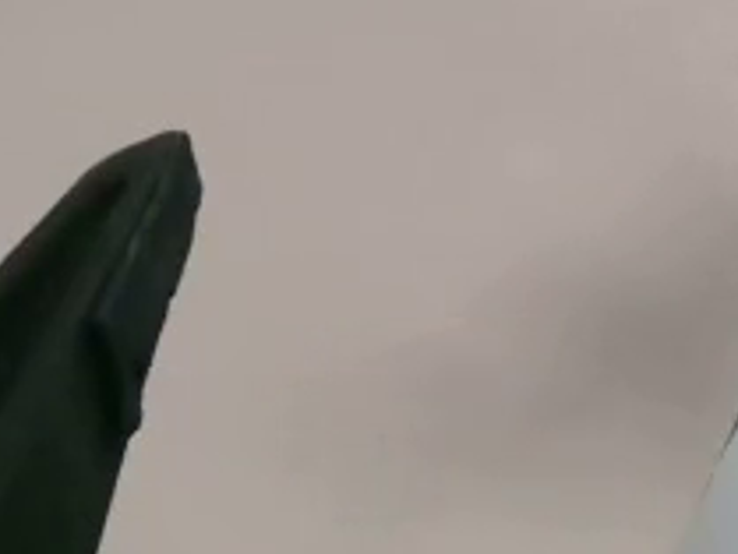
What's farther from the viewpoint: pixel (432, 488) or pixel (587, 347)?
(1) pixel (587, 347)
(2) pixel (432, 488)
(1) pixel (587, 347)
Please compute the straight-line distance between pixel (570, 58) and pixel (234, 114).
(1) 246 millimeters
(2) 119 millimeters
(1) 246 millimeters
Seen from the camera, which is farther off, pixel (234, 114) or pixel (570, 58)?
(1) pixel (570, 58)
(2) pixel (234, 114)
(1) pixel (570, 58)
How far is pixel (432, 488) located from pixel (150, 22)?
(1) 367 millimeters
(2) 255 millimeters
(1) 367 millimeters
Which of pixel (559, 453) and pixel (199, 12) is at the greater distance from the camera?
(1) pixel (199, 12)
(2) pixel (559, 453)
(1) pixel (199, 12)
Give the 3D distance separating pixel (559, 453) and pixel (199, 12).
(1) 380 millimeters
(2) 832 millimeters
(1) 380 millimeters
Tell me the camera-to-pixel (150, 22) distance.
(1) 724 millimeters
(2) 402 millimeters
(1) 724 millimeters
